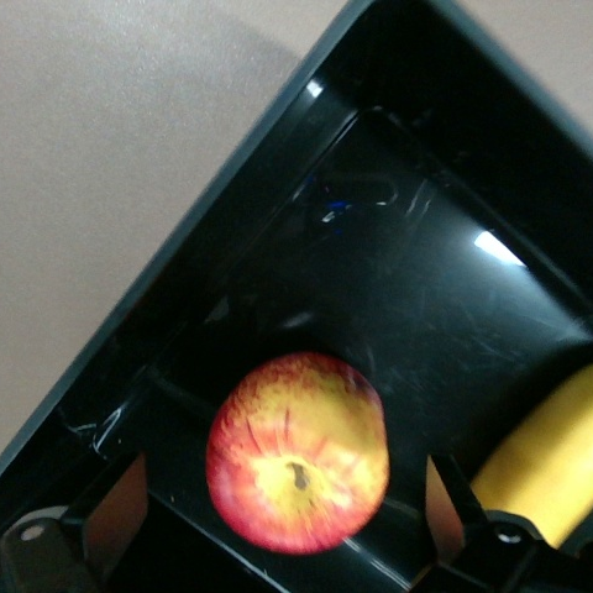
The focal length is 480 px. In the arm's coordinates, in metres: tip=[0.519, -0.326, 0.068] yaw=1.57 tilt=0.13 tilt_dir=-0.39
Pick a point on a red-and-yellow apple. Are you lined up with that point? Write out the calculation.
Red-and-yellow apple: pixel (298, 451)
Going straight down, the gripper lands at: (288, 473)
Offset right in the picture ≈ 0.004 m
Offset up in the picture ≈ 0.008 m
Picture right, in the arm's axes = (cos(yaw), sin(yaw)) = (cos(1.57), sin(1.57)) = (0.001, 1.000)
Picture up, in the arm's axes = (-sin(yaw), cos(yaw)) = (-1.000, 0.001)
Move = offset right · picture right + offset up · picture up = 0.004 · (0.001, 1.000) + 0.008 · (-1.000, 0.001) = (-0.008, 0.004) m
Target = tip + move = (0.519, -0.326) + (-0.008, 0.004) = (0.511, -0.322) m
Distance to move = √((-0.008)² + 0.004²) = 0.009 m
Lined up (within 0.02 m)? 0.009 < 0.02, so yes
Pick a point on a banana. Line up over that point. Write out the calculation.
Banana: pixel (578, 445)
Going straight down, the gripper lands at: (288, 473)
Offset right in the picture ≈ 0.119 m
Offset up in the picture ≈ -0.009 m, ignoring height (the point only appears above the landing spot because of the viewpoint)
Picture right, in the arm's axes = (cos(yaw), sin(yaw)) = (cos(1.57), sin(1.57)) = (0.001, 1.000)
Picture up, in the arm's axes = (-sin(yaw), cos(yaw)) = (-1.000, 0.001)
Move = offset right · picture right + offset up · picture up = 0.119 · (0.001, 1.000) + (-0.009) · (-1.000, 0.001) = (0.009, 0.119) m
Target = tip + move = (0.519, -0.326) + (0.009, 0.119) = (0.528, -0.207) m
Distance to move = √(0.009² + 0.119²) = 0.119 m
Lined up before moving (within 0.02 m)? 0.119 ≥ 0.02, so no
